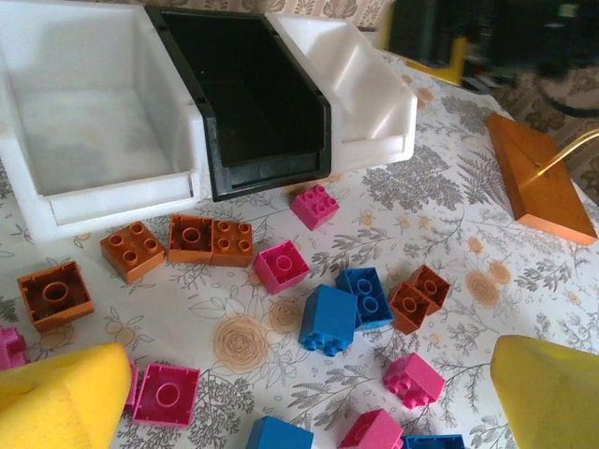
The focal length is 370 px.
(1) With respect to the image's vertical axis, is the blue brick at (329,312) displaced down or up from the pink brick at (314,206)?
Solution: Down
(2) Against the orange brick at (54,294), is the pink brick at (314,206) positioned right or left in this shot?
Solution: Right
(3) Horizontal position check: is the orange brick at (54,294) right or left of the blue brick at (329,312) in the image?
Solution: Left
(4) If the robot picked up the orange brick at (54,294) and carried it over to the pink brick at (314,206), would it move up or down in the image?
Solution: Up
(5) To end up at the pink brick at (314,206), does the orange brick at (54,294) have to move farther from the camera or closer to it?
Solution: Farther
